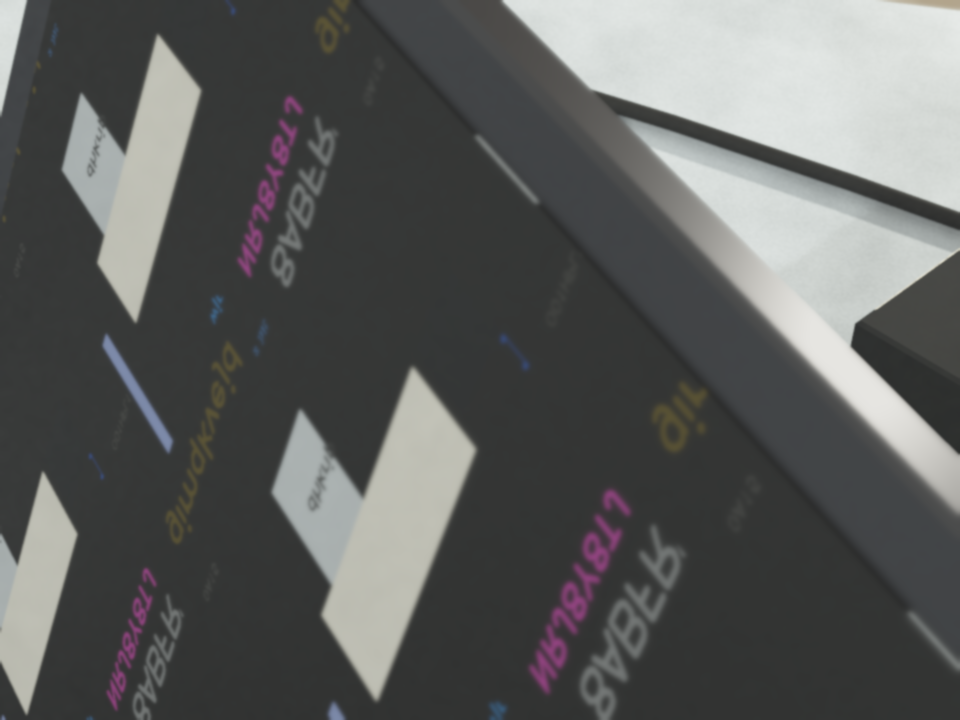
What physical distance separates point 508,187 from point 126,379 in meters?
0.09

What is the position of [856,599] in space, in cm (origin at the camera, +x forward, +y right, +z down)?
(17.3, 3.1, 2.0)

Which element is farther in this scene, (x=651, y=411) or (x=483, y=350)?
(x=483, y=350)

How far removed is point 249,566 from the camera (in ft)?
0.85

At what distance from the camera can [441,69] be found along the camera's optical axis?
0.22 meters

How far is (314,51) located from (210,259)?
0.116 ft

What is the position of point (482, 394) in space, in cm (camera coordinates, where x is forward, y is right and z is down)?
(21.6, 0.0, 0.4)

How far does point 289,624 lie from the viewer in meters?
0.25

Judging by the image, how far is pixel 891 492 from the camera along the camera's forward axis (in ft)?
0.56

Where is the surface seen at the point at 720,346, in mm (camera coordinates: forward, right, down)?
(186, 21, -1)

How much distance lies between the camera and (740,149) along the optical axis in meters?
0.57

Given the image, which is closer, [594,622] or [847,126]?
[594,622]

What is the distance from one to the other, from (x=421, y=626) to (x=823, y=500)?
0.210 ft

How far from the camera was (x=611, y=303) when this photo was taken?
0.648 feet

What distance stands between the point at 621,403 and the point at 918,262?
0.36 metres

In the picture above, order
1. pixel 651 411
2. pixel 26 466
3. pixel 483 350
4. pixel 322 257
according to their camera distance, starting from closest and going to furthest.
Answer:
pixel 651 411
pixel 483 350
pixel 322 257
pixel 26 466

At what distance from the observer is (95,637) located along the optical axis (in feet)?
0.97

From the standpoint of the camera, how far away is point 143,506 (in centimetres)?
28.3

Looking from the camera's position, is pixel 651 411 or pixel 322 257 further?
pixel 322 257

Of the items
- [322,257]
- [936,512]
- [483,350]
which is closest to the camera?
[936,512]

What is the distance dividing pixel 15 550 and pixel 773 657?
0.17 meters

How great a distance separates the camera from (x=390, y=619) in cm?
23.2

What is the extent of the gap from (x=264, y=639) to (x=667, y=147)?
34.3cm
